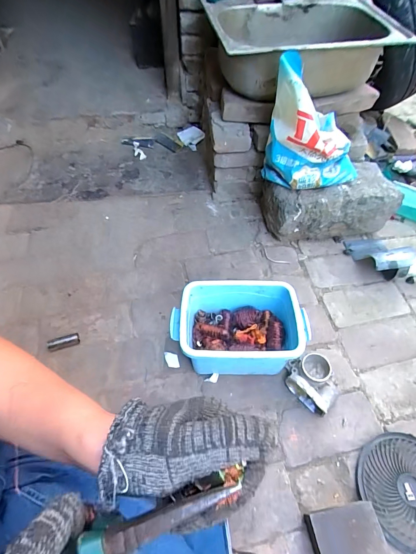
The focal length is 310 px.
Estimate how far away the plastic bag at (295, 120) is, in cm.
80.7
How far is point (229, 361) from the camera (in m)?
0.673
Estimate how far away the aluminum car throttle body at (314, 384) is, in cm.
72.6
